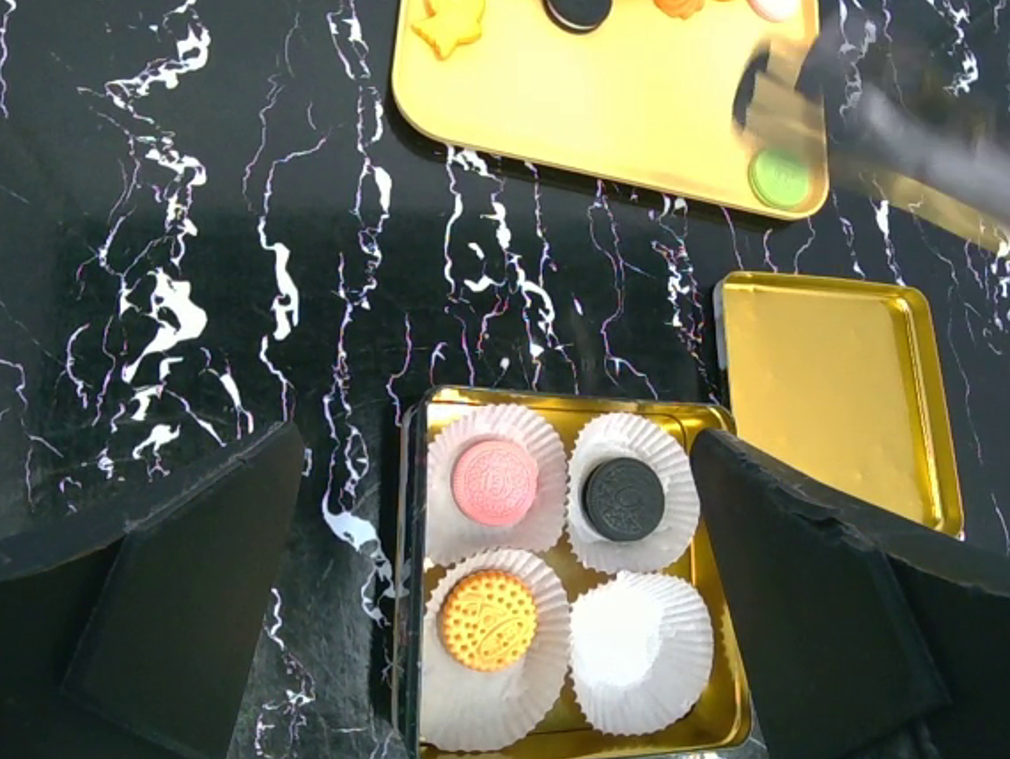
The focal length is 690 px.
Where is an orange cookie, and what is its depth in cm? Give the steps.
Position in the image: (489, 623)
Opposite edges: (489, 571), (489, 671)
Apparent size = 671 - 571 = 100 px
Actual size ≈ 4.8 cm
Distance from the camera = focal length * actual size / apparent size = 690 * 4.8 / 100 = 33.1 cm
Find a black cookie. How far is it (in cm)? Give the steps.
Position in the image: (622, 495)
Opposite edges: (622, 458), (622, 541)
Apparent size = 541 - 458 = 83 px
Actual size ≈ 4.5 cm
Distance from the camera = focal length * actual size / apparent size = 690 * 4.5 / 83 = 37.4 cm
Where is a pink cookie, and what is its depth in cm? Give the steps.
Position in the image: (497, 472)
Opposite edges: (495, 440), (495, 525)
Apparent size = 525 - 440 = 85 px
Actual size ≈ 4.4 cm
Distance from the camera = focal length * actual size / apparent size = 690 * 4.4 / 85 = 35.7 cm
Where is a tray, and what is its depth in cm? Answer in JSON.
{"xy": [628, 101], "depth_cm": 45.5}
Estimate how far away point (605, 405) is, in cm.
36.9
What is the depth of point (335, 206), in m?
0.382
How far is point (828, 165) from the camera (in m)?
0.505
